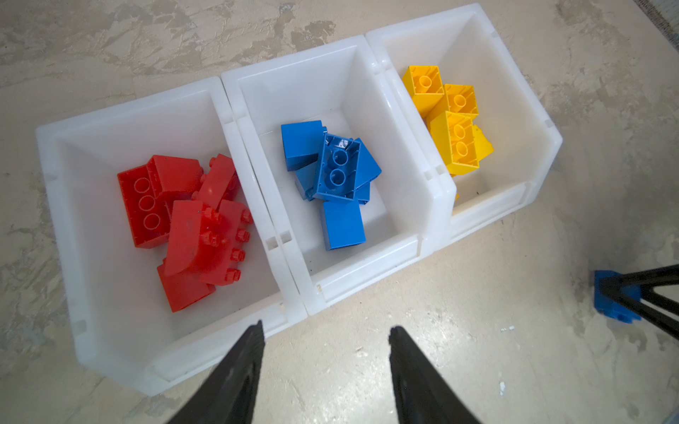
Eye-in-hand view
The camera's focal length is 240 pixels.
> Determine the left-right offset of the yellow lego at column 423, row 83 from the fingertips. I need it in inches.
4.0in right
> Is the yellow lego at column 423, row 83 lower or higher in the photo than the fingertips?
higher
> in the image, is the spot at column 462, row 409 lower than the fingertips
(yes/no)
yes
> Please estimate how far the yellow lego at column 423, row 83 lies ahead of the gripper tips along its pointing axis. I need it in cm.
20.9cm
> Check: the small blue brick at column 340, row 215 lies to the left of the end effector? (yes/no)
no
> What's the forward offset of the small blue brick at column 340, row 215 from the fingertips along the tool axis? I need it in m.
0.119m
